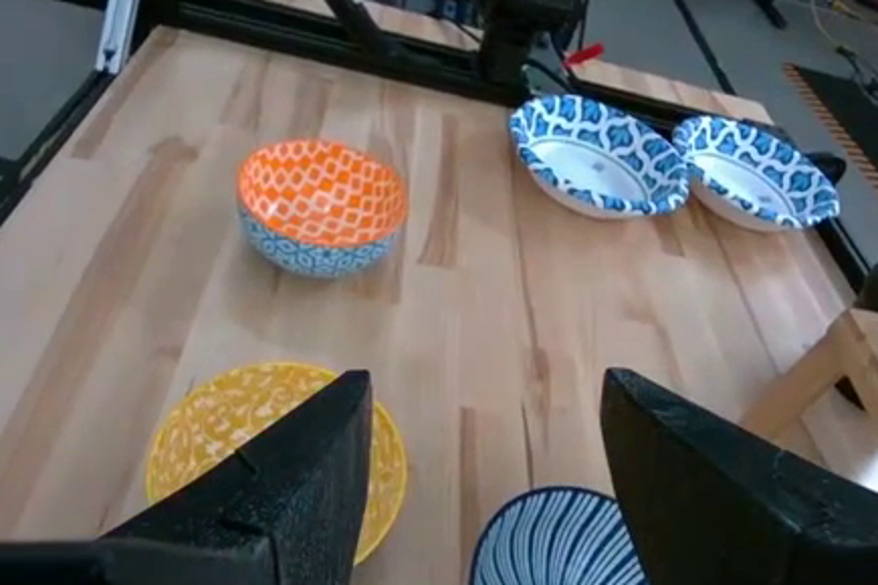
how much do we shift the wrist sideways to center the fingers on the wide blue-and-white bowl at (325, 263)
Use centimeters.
left by 8.8
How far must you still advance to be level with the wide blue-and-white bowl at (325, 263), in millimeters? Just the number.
321
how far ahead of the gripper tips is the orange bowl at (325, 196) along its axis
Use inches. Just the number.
16.6
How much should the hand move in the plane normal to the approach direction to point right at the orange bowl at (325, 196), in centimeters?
left by 10.3, down by 5.2
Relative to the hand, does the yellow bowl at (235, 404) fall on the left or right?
left
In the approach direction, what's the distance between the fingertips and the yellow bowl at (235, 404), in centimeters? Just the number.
21.1
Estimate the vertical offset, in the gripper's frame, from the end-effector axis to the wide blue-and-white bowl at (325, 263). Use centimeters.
down by 7.6
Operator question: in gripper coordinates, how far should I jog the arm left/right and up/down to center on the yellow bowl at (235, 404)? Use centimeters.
left by 12.1, down by 12.0
